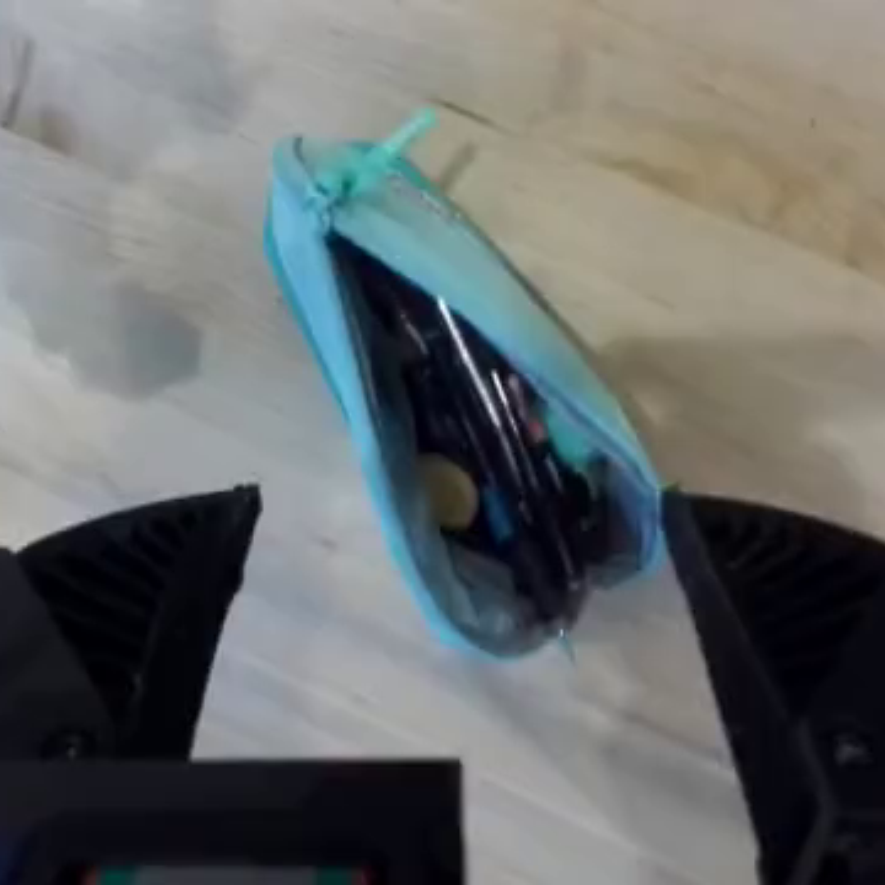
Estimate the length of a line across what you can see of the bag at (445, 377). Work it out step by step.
Actual size ≈ 8.8 cm
Opposite edges: (350, 425), (557, 321)
Apparent size = sqrt((557 - 350)^2 + (425 - 321)^2) = 232 px
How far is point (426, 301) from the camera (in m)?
0.38
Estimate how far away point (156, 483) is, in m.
0.45
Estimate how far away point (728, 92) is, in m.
0.40
